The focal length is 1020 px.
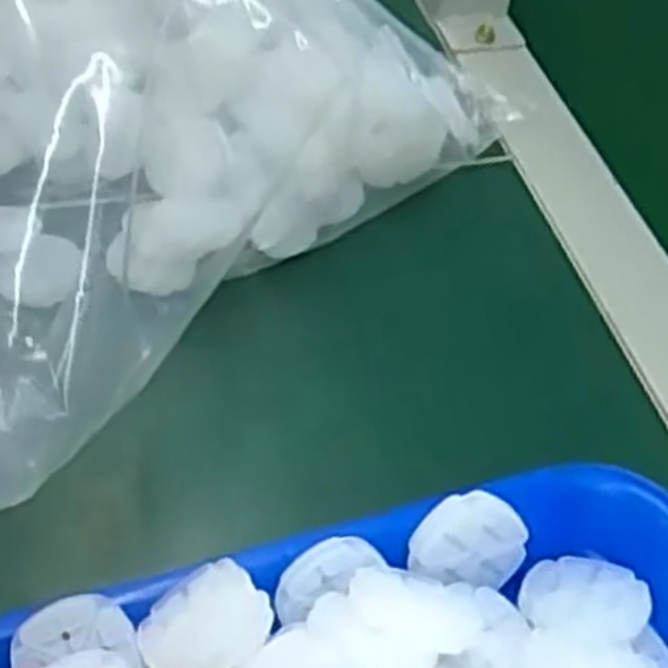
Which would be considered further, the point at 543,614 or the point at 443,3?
the point at 443,3

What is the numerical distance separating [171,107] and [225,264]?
0.273 feet

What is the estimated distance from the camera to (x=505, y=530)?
1.026ft

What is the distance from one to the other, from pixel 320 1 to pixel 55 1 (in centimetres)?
11.5

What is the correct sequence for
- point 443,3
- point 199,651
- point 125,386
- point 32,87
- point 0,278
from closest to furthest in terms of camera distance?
point 199,651 < point 125,386 < point 0,278 < point 32,87 < point 443,3

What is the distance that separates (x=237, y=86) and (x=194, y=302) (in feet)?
0.320

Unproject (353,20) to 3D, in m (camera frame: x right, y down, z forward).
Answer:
(0.008, -0.141, 0.472)

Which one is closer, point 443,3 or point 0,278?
point 0,278

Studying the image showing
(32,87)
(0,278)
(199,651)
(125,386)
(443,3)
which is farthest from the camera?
(443,3)

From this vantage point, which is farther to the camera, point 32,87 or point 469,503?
point 32,87

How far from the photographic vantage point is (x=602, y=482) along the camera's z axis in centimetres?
32.8

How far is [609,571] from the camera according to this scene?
320 mm

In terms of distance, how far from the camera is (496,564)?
0.316m

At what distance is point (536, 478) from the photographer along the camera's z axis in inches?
12.97

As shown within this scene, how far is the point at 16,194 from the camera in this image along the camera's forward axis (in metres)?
0.432

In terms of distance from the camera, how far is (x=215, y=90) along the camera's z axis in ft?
1.416

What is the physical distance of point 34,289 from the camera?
404 mm

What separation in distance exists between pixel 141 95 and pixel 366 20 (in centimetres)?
11.0

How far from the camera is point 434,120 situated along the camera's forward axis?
449 millimetres

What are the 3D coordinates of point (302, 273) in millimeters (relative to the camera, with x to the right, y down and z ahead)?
(-14, -25, 431)

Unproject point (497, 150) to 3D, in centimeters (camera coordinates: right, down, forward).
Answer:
(7.3, -8.3, 48.3)

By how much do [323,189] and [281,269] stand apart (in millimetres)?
37

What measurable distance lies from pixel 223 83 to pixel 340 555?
0.223 meters
